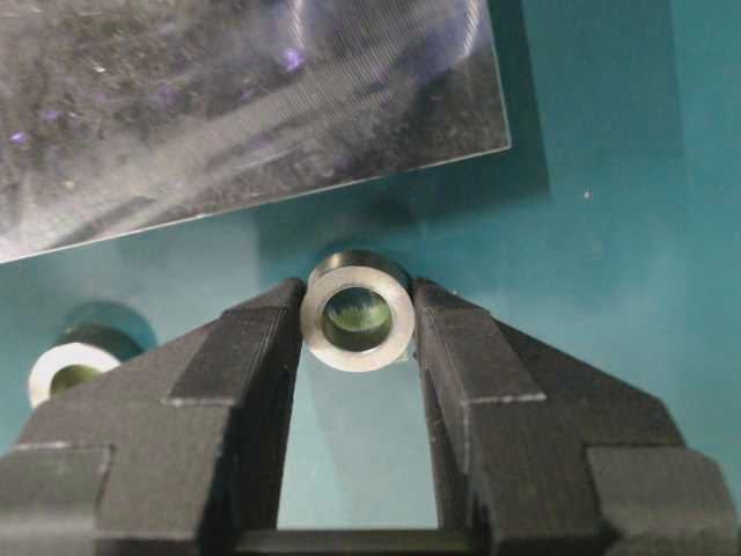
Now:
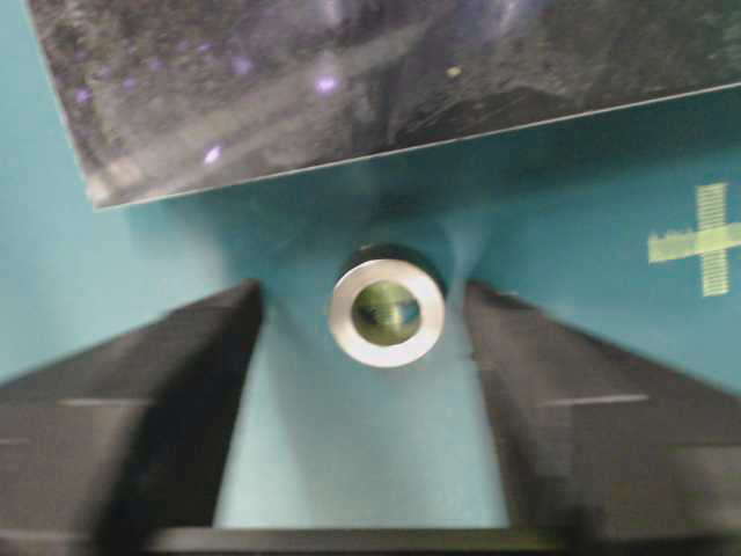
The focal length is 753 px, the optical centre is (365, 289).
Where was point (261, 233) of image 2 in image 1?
out of view
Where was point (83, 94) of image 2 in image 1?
out of view
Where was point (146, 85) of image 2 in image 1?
out of view
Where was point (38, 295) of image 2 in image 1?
out of view
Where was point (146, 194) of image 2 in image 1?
out of view
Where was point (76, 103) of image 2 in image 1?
out of view
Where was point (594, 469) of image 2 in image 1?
on the gripper
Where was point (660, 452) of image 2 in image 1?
on the gripper
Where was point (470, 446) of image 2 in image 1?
hidden
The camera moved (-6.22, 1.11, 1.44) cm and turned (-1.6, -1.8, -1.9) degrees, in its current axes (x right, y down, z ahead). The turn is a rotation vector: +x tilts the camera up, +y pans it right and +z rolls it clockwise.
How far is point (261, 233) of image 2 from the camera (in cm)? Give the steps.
Same point in image 1: out of view, so can't triangulate
Depth ≈ 16.3 cm
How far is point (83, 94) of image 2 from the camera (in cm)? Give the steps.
Same point in image 1: out of view, so can't triangulate
Depth ≈ 12.9 cm
